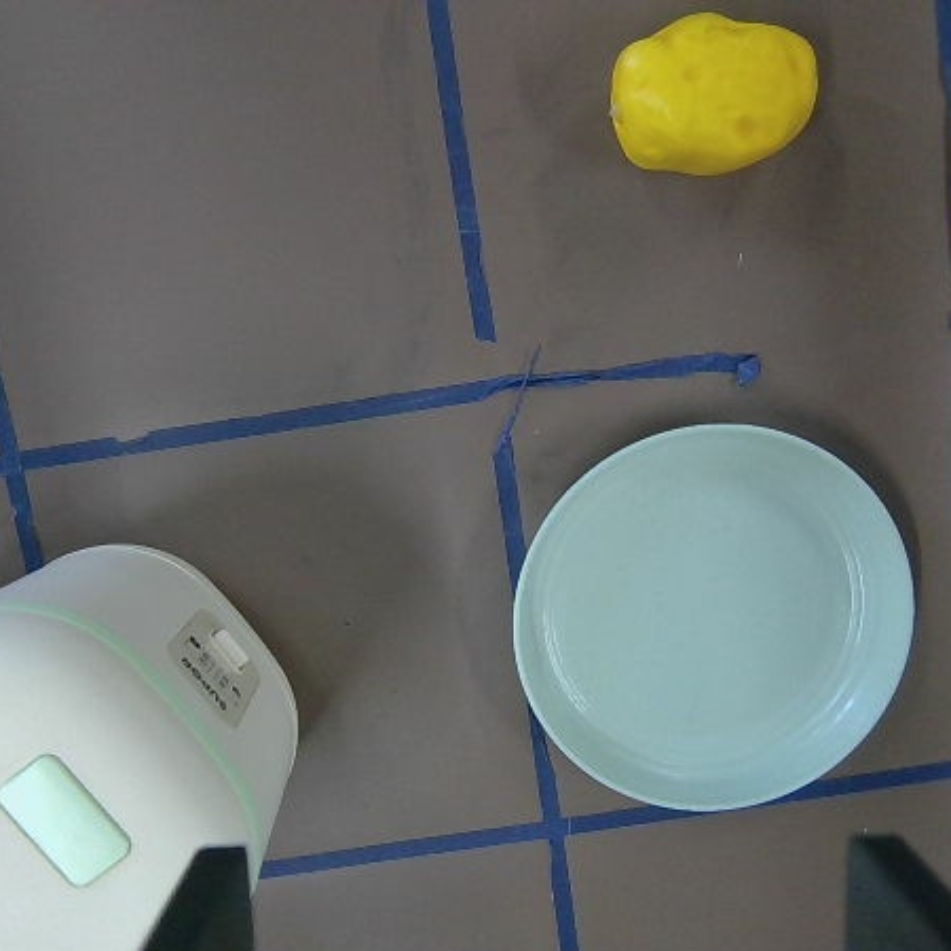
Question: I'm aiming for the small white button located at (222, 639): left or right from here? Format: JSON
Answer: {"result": "left"}

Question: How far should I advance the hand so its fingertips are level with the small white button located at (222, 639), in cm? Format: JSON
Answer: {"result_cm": 26.7}

